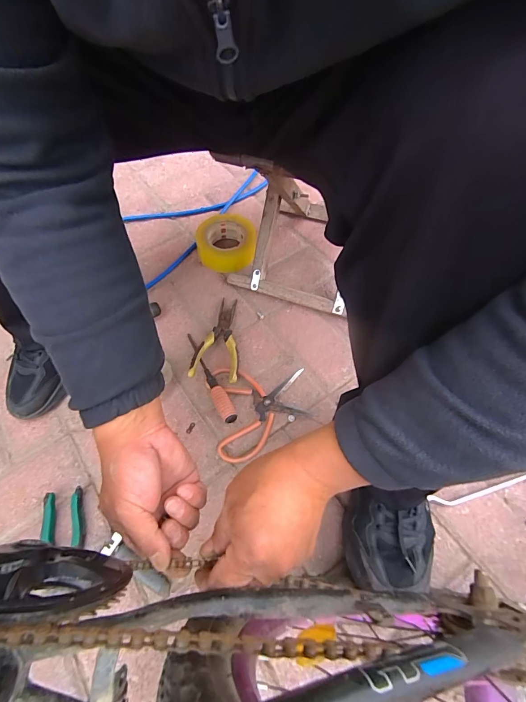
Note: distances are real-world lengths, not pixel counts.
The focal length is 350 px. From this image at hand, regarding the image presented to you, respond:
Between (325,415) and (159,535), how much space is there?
0.359 meters

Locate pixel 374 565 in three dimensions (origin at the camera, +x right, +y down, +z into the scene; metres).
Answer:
(0.131, 0.254, 0.410)

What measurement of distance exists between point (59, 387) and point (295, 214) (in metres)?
0.620

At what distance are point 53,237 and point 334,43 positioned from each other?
8.91 inches

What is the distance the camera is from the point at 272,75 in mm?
221

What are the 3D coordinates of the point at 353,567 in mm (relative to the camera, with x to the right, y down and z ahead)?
(111, 269, 429)

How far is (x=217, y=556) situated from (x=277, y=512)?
75mm

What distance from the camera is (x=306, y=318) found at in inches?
27.12

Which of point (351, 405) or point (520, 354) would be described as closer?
point (520, 354)

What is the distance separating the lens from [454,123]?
17.7 centimetres

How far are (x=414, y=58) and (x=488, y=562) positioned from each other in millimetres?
582

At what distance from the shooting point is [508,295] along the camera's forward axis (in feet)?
0.681

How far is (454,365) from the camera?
211 millimetres

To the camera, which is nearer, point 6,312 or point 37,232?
point 37,232

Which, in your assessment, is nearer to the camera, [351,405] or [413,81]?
[413,81]

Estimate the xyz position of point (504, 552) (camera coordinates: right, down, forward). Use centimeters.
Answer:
(33.2, 28.0, 48.8)

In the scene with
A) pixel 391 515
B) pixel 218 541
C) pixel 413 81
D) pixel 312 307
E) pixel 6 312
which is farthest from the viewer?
pixel 312 307

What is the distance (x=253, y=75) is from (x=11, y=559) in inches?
14.00

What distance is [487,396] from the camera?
0.196m

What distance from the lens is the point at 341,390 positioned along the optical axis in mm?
617

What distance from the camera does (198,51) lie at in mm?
208

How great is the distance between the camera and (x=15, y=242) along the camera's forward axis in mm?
259

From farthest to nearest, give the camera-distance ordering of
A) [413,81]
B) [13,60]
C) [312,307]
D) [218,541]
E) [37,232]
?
[312,307], [218,541], [37,232], [13,60], [413,81]
